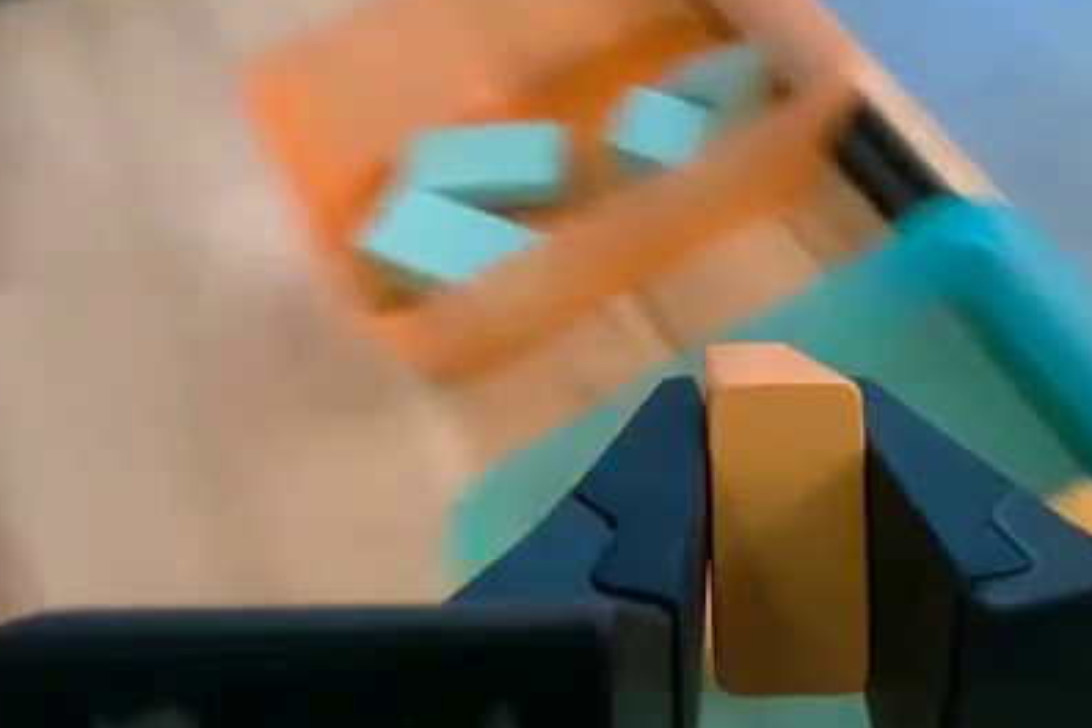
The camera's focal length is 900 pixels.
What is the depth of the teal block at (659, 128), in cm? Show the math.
Real span ≈ 3.2 cm
Edges: (638, 171), (675, 97)
Span in pixels = √((675 - 638)² + (171 - 97)²) = 83 px
Distance = focal length · real span / span in pixels = 900 · 3.2 / 83 = 34.7 cm
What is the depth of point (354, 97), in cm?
34.9
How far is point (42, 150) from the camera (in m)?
0.388
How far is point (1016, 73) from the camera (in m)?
1.496
